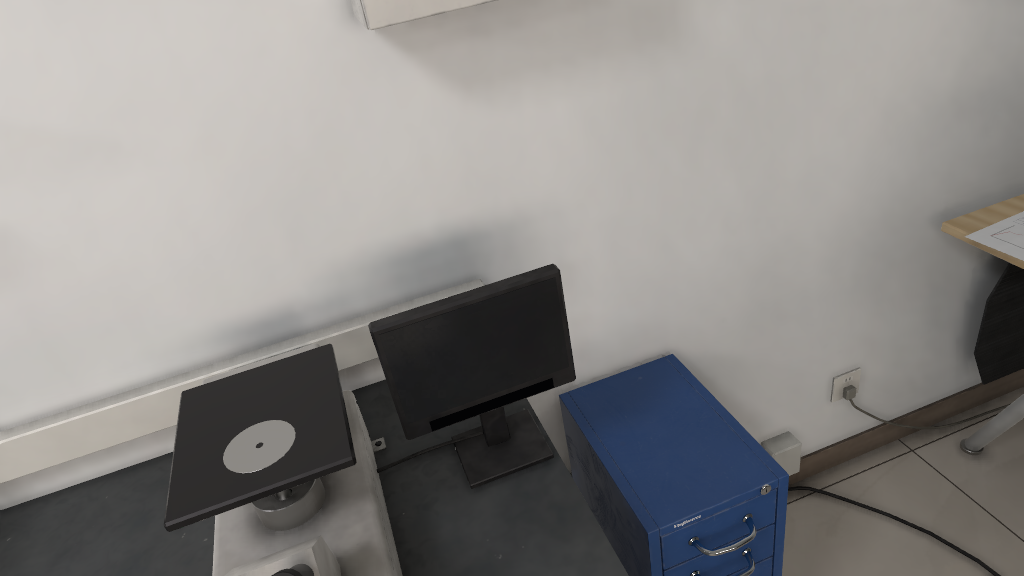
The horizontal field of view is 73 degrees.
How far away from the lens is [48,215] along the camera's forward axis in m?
1.02

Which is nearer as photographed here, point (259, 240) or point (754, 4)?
point (259, 240)

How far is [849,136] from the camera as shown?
144.1cm

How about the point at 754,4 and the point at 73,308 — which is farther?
the point at 754,4

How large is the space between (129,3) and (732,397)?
57.88 inches

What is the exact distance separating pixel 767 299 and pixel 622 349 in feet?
1.22

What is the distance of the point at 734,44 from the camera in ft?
4.11

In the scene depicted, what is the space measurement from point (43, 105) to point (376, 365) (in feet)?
2.20

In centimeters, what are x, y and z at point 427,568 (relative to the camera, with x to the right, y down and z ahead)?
(-11.8, 39.2, 96.1)

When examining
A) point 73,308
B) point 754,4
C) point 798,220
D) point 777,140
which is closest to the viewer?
point 73,308

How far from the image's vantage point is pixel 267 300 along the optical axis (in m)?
1.19

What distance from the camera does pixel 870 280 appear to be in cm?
167.0

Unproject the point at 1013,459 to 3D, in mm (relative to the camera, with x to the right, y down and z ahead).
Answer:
(1381, 472, 1893)

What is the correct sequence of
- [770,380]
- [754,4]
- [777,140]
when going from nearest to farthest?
[754,4] < [777,140] < [770,380]

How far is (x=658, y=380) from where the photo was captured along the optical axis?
1.48 m

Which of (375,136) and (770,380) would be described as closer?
(375,136)

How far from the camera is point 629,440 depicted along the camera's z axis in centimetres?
134.5

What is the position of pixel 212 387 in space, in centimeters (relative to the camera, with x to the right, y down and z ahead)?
(-42.6, 14.2, 97.9)

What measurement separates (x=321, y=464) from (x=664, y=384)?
0.85m

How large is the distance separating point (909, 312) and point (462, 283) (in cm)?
121.9

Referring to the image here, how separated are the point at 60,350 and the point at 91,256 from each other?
0.584 feet

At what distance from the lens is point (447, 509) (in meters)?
1.04

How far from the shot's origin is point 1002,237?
1.49 meters
